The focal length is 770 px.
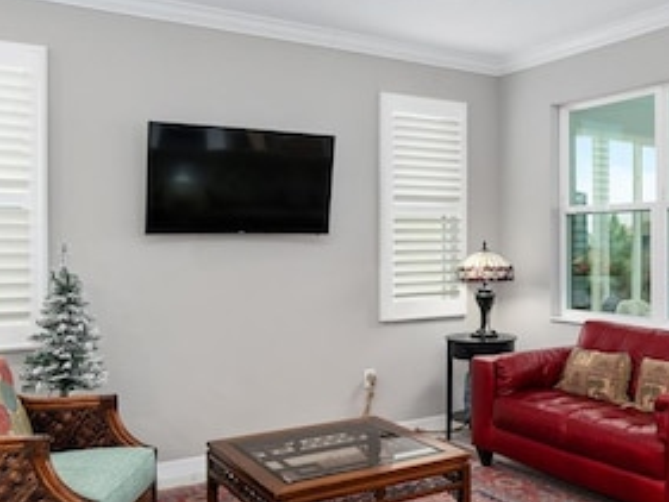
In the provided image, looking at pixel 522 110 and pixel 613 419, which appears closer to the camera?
pixel 613 419

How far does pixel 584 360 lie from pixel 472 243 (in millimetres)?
1536

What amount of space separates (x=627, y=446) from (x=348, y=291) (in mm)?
2257

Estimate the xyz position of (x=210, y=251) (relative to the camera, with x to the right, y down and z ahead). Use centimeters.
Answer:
(-71, 0, 481)

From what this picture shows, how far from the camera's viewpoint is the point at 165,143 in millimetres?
4605

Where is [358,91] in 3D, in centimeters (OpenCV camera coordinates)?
(18, -107, 522)

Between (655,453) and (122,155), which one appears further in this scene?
(122,155)

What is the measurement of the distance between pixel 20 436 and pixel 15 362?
142 cm

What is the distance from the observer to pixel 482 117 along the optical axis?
5680 millimetres

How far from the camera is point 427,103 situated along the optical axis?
544 centimetres

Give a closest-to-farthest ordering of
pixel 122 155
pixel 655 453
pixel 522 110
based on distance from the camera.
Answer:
pixel 655 453
pixel 122 155
pixel 522 110

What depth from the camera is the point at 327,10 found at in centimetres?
463

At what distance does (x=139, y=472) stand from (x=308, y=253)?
2.03m

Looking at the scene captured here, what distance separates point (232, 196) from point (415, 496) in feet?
7.40

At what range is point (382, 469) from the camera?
3.16 m

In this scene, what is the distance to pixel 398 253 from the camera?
5.35 meters

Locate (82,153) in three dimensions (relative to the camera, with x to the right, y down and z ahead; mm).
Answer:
(-1335, -535, 4520)

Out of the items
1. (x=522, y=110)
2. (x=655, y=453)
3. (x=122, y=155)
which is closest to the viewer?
(x=655, y=453)

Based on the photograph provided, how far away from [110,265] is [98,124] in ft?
2.56

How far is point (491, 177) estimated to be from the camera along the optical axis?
5704 mm

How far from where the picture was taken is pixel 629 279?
15.7 feet

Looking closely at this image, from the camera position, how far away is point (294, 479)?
122 inches
